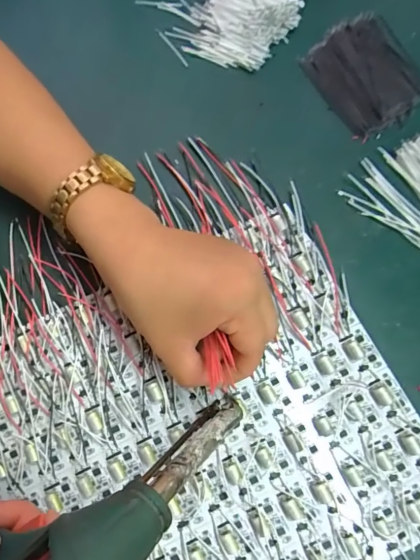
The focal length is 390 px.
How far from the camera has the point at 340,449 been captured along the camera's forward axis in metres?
0.254

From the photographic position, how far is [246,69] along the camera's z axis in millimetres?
359

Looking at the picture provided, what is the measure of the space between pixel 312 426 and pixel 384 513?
6.8cm

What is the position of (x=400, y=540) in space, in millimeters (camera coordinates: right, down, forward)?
(119, 165, 237)

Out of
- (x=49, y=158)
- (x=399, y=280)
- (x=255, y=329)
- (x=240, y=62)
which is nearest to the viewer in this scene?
(x=255, y=329)

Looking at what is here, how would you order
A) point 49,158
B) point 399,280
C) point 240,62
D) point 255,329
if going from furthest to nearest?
1. point 240,62
2. point 399,280
3. point 49,158
4. point 255,329

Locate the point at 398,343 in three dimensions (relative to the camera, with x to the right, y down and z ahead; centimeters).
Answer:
(12.9, 4.9, 29.0)

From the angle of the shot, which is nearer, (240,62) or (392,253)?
(392,253)

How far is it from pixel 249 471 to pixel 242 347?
0.088 m

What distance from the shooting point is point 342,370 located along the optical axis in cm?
27.4

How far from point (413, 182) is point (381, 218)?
40 millimetres

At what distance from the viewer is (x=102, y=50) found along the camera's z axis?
403mm

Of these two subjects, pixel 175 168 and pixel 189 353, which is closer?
pixel 189 353

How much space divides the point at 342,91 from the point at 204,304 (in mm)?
238

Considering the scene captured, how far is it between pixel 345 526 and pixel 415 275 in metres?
0.180

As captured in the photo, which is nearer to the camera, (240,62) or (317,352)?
(317,352)

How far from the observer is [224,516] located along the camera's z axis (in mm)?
229

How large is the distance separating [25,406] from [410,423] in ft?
0.838

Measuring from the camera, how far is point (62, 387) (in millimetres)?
246

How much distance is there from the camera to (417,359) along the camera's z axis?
0.287 m

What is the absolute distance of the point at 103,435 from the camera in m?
0.236

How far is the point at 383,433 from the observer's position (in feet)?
0.859

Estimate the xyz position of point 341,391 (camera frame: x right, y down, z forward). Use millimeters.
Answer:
(87, 78, 268)
